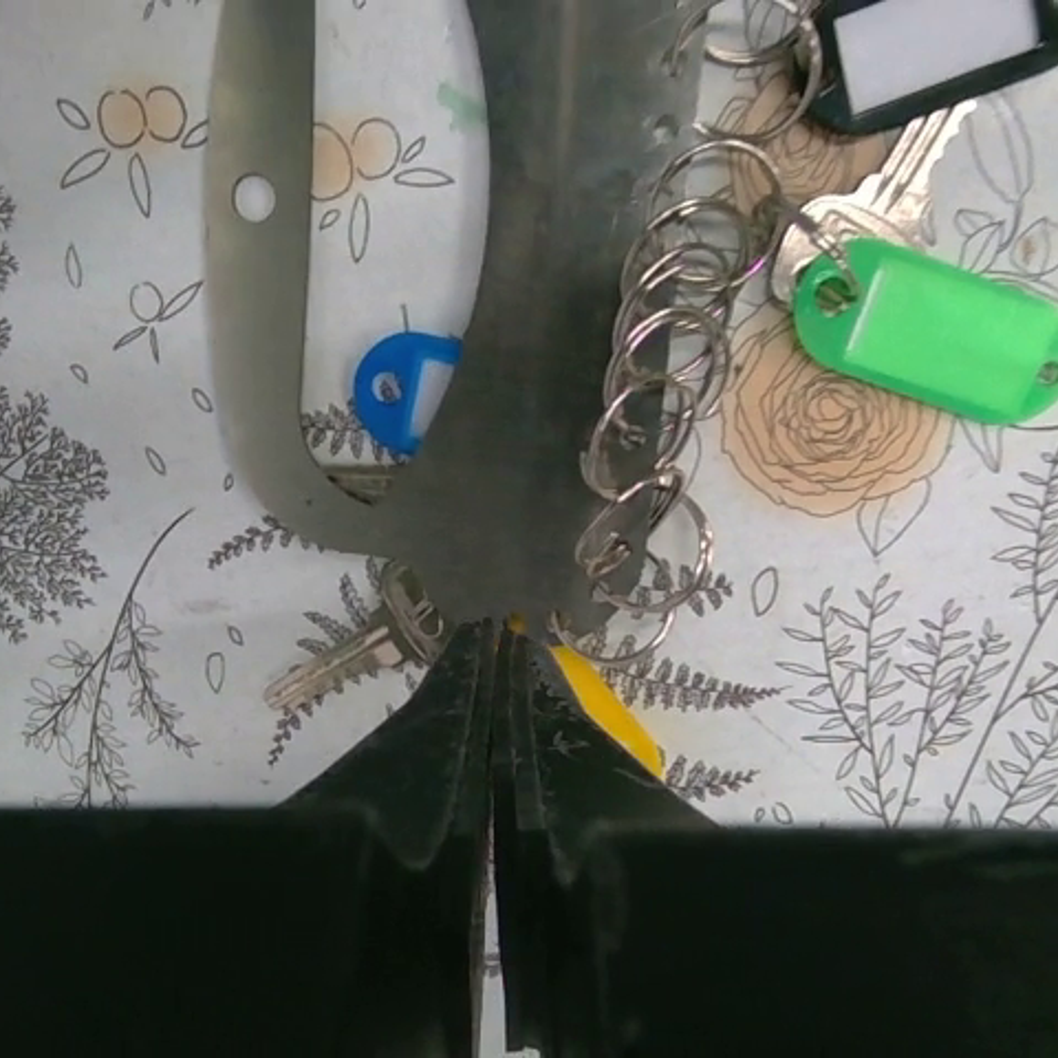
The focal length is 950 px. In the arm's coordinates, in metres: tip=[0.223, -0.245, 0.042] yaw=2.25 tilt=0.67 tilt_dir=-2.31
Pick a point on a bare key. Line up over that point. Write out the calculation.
Bare key: pixel (402, 633)
Spot straight below the gripper: (528, 603)
Error right in the image ~ -0.025 m
Error up in the image ~ -0.007 m
Image right, in the arm's axes = (cos(yaw), sin(yaw)) = (cos(2.25), sin(2.25)) = (-0.628, 0.778)
Image up, in the arm's axes = (-sin(yaw), cos(yaw)) = (-0.778, -0.628)
Move = error right * image right + error up * image up = -0.025 * (-0.628, 0.778) + (-0.007) * (-0.778, -0.628) = (0.021, -0.015) m
New position = tip + move = (0.223, -0.245) + (0.021, -0.015) = (0.244, -0.260) m
Distance to move = sqrt(0.021**2 + (-0.015)**2) = 0.026 m
Lined up before the move (within 0.02 m)? 0.026 >= 0.02, so no
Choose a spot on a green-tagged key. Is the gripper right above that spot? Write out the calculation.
Green-tagged key: pixel (922, 329)
Spot straight below the gripper: (528, 603)
Error right in the image ~ 0.066 m
Error up in the image ~ 0.052 m
Image right, in the arm's axes = (cos(yaw), sin(yaw)) = (cos(2.25), sin(2.25)) = (-0.628, 0.778)
Image up, in the arm's axes = (-sin(yaw), cos(yaw)) = (-0.778, -0.628)
Move = error right * image right + error up * image up = 0.066 * (-0.628, 0.778) + 0.052 * (-0.778, -0.628) = (-0.082, 0.019) m
New position = tip + move = (0.223, -0.245) + (-0.082, 0.019) = (0.141, -0.226) m
Distance to move = sqrt((-0.082)**2 + 0.019**2) = 0.084 m
Lined up (within 0.02 m)? 0.084 >= 0.02, so no
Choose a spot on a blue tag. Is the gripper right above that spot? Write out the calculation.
Blue tag: pixel (408, 364)
Spot straight below the gripper: (528, 603)
Error right in the image ~ -0.022 m
Error up in the image ~ 0.045 m
Image right, in the arm's axes = (cos(yaw), sin(yaw)) = (cos(2.25), sin(2.25)) = (-0.628, 0.778)
Image up, in the arm's axes = (-sin(yaw), cos(yaw)) = (-0.778, -0.628)
Move = error right * image right + error up * image up = -0.022 * (-0.628, 0.778) + 0.045 * (-0.778, -0.628) = (-0.021, -0.045) m
New position = tip + move = (0.223, -0.245) + (-0.021, -0.045) = (0.202, -0.290) m
Distance to move = sqrt((-0.021)**2 + (-0.045)**2) = 0.050 m
Lined up (within 0.02 m)? 0.050 >= 0.02, so no
